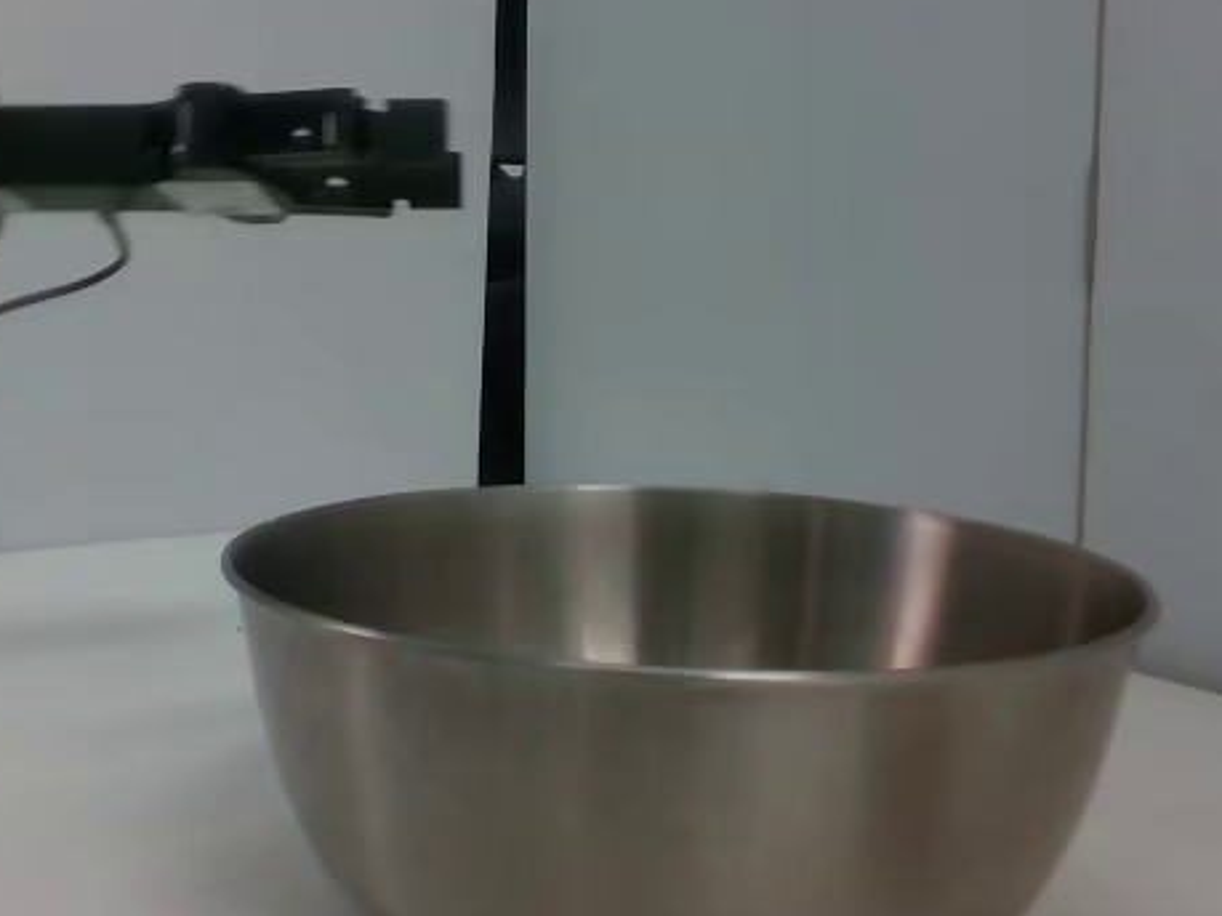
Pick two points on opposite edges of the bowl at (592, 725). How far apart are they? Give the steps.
Physical span ≈ 18.3 cm
Edge pixels: (267, 725), (1111, 725)
Apparent span = 1111 − 267 = 844 px
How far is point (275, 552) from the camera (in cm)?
44.1
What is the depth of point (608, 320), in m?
0.92
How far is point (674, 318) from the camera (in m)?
0.88
